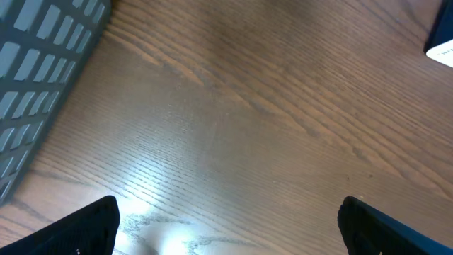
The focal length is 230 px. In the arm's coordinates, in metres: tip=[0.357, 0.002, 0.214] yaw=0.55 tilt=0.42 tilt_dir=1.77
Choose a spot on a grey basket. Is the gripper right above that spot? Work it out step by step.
Grey basket: at (51, 28)
Where the gripper would land: (202, 141)
Gap right in the picture ≈ -0.125 m
Gap up in the picture ≈ 0.106 m
Picture right, in the arm's axes = (cos(yaw), sin(yaw)) = (cos(0.55), sin(0.55)) = (0.853, 0.523)
Picture up, in the arm's axes = (-sin(yaw), cos(yaw)) = (-0.523, 0.853)
Move = gap right × picture right + gap up × picture up = -0.125 × (0.853, 0.523) + 0.106 × (-0.523, 0.853) = (-0.162, 0.025) m
New position = tip + move = (0.357, 0.002) + (-0.162, 0.025) = (0.195, 0.027) m
Distance to move = √((-0.162)² + 0.025²) = 0.164 m
Lined up (within 0.02 m)? 0.164 ≥ 0.02, so no
